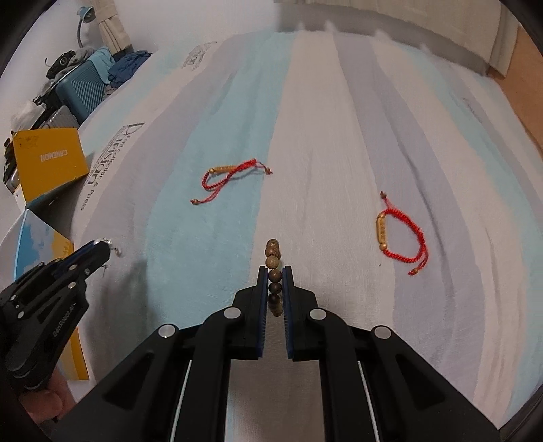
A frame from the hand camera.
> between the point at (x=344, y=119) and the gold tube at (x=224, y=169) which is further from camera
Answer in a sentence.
Comparing how far the point at (x=344, y=119) and the gold tube at (x=224, y=169) are from the camera, the farther is the point at (x=344, y=119).
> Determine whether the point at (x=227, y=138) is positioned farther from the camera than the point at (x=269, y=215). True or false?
True.
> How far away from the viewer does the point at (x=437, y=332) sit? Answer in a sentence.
The camera's distance to the point at (x=437, y=332) comes out to 15.0 cm.
